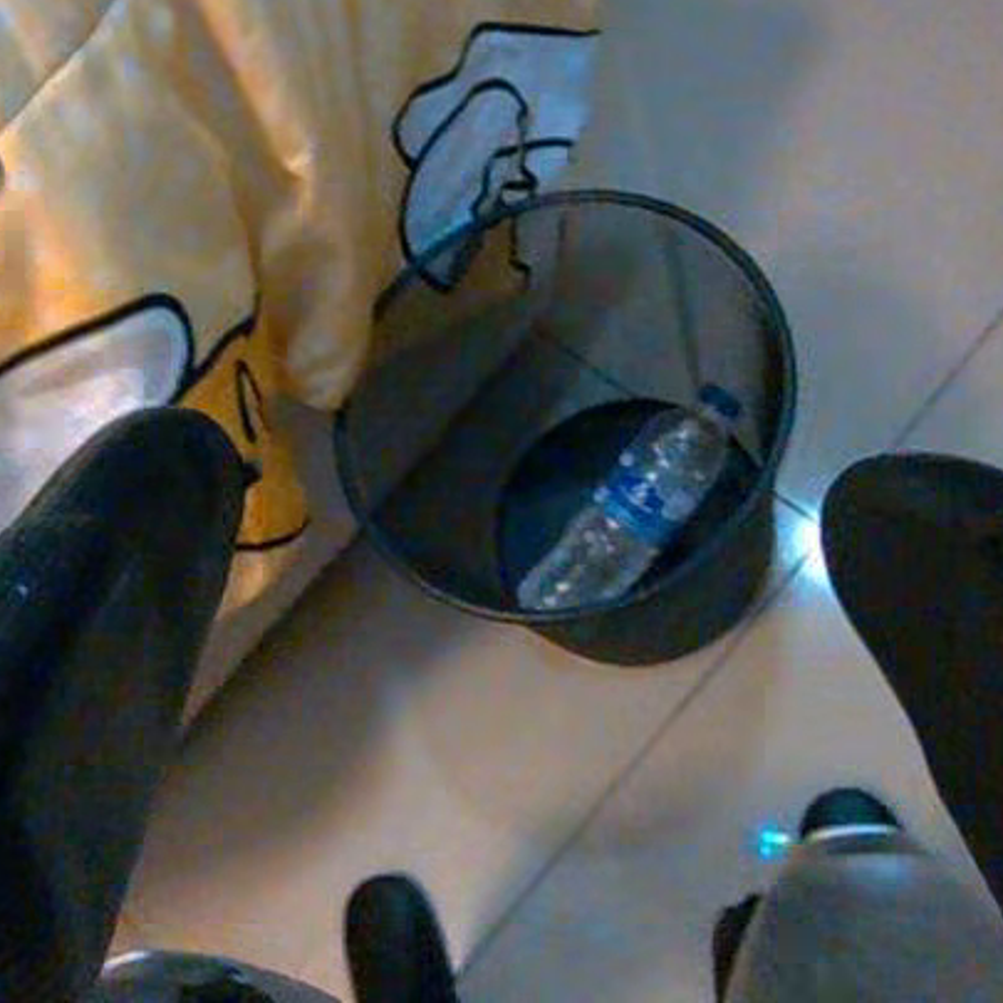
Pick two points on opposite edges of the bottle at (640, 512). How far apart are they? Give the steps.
Real size ~ 6.0 cm
Edges: (604, 484), (672, 537)
Size in pixels = sqrt((672 - 604)**2 + (537 - 484)**2) = 86 px
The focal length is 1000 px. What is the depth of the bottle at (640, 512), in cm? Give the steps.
Depth = focal length * real size / size in pixels = 1000 * 6.0 / 86 = 69.8 cm
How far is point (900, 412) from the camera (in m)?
0.715
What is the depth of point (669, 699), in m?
0.686
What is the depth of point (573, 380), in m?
0.759
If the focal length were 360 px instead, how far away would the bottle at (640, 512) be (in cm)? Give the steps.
Depth = focal length * real size / size in pixels = 360 * 6.0 / 86 = 25.1 cm
